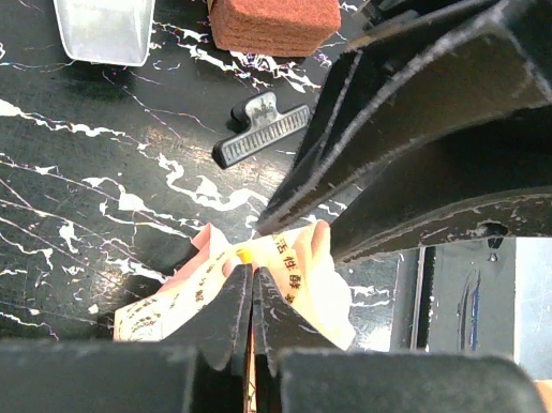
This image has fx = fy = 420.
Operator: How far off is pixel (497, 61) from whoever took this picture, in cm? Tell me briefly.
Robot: Pixel (497, 61) lies at roughly 8.7 cm from the camera.
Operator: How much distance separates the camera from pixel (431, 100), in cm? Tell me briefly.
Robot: Along the camera's viewing axis, pixel (431, 100) is 10.5 cm out.
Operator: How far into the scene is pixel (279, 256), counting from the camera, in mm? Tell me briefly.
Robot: Looking through the camera, pixel (279, 256) is about 160 mm away.
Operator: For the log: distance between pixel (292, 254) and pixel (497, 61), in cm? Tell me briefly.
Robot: The actual distance between pixel (292, 254) and pixel (497, 61) is close to 9.4 cm.
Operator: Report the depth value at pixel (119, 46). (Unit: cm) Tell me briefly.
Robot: The z-distance from the camera to pixel (119, 46) is 30.7 cm.
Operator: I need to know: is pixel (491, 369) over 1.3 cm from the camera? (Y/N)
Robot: Y
